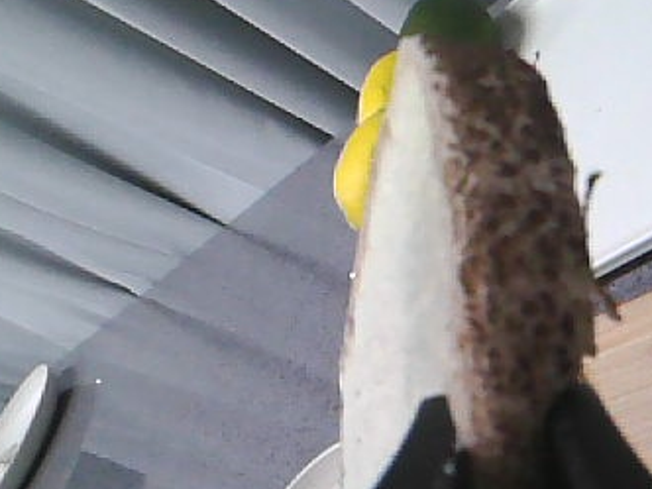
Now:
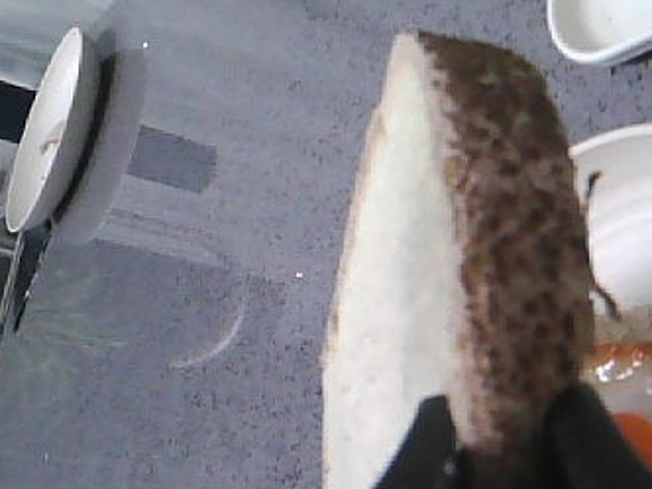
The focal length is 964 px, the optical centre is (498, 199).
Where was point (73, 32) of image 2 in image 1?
[41, 367]
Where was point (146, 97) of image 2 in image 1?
[91, 426]
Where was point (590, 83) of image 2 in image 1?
hidden
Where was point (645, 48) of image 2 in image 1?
hidden
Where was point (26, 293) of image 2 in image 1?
out of view
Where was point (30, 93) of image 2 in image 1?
out of view
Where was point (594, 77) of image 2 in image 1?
hidden
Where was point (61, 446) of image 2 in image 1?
out of view
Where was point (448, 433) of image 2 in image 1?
on the gripper
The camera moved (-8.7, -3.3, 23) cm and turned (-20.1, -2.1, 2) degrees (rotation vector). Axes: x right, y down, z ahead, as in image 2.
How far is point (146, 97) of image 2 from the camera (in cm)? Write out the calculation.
In image 1: (91, 426)
Lens distortion: small
Corrected for the turn = (91, 426) rotated by (20.1, 2.1, -2) degrees = (143, 95)
Shift in x = 143 - 146 = -3 px, too small to triangulate
Depth ~ 76.1 cm
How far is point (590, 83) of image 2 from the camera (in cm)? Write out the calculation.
In image 1: hidden, so can't triangulate
Depth ~ 31.7 cm
